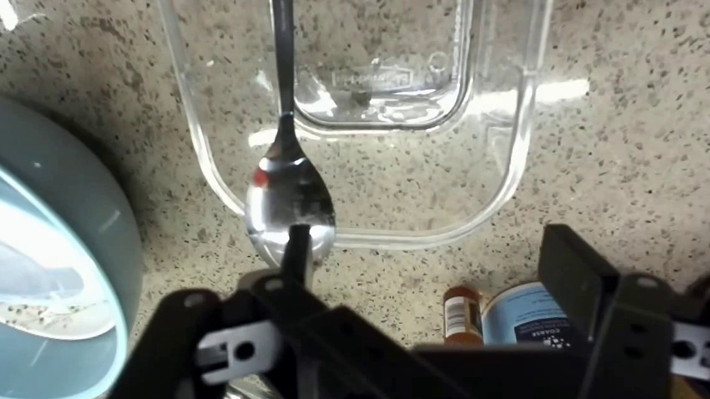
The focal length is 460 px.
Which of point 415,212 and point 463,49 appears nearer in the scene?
point 463,49

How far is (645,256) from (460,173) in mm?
125

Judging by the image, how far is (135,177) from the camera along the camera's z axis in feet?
0.993

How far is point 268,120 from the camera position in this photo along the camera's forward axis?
0.267m

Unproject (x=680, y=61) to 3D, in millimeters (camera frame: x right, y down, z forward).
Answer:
(154, -65, 223)

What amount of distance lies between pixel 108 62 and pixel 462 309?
0.258 metres

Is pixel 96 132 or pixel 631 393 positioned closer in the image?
pixel 631 393

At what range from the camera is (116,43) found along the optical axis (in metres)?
0.254

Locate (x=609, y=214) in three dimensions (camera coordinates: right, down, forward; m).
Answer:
(0.147, 0.009, 0.272)

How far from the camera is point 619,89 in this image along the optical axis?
0.233 meters

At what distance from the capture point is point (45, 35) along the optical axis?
0.843 feet

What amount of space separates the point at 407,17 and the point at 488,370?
0.183m

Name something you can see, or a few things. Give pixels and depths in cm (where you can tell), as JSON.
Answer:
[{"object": "transparent plastic container", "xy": [521, 136]}, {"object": "small brown bottle", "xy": [463, 314], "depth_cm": 29.2}]

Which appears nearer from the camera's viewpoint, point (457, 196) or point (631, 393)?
point (631, 393)

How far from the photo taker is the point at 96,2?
243 mm

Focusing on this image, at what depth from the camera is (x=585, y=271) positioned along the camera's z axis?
0.448 feet

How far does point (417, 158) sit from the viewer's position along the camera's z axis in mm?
269

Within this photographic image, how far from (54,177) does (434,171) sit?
19.7 centimetres
